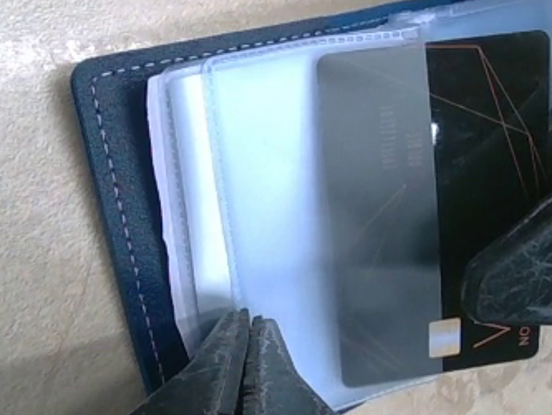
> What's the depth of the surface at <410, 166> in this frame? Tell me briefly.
Maybe 5.9 inches.
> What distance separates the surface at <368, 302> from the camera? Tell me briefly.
Roughly 6.2 inches.
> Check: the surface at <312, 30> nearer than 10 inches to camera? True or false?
true
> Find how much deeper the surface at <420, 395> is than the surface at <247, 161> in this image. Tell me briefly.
The surface at <420, 395> is farther by 2.4 inches.
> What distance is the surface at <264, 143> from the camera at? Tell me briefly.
The surface at <264, 143> sits about 5.5 inches away.
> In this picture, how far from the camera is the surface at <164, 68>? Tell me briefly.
Its depth is about 5.2 inches.
